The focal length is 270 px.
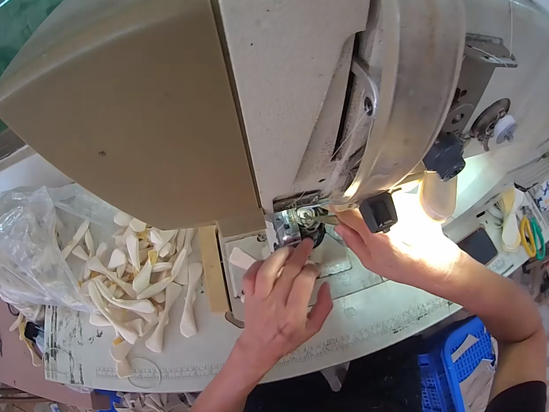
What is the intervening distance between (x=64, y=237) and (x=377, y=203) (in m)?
0.634

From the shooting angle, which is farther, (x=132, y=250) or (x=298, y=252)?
(x=132, y=250)

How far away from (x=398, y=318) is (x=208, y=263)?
33.6 centimetres

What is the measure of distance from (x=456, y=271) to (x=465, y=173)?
0.534 ft

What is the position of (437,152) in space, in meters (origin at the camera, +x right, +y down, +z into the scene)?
(0.072, -0.022, 0.102)

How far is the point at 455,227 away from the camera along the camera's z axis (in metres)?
0.453

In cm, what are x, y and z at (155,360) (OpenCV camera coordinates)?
(-18.8, 25.9, 36.2)

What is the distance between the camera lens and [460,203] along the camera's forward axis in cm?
34.1

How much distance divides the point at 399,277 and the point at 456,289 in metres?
0.059

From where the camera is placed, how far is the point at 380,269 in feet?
0.745

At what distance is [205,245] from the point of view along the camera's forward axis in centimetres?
46.9

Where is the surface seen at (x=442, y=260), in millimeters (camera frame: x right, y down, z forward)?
(148, 51, 202)

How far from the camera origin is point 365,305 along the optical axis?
0.407 meters

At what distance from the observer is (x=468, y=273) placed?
0.646 ft

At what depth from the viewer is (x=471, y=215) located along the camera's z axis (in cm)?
45.8

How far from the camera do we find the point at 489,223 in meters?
0.446

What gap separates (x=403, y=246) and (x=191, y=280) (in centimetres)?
34.8

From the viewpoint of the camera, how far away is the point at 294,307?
23.8 cm

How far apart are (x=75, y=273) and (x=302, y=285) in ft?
1.618
